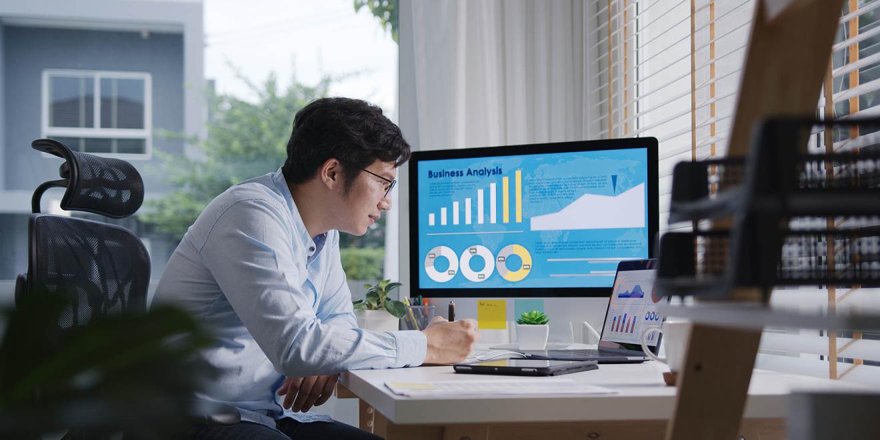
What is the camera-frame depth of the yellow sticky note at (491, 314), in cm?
214.6
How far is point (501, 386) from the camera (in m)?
1.080
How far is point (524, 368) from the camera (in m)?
1.318
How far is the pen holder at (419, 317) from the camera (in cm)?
201.6
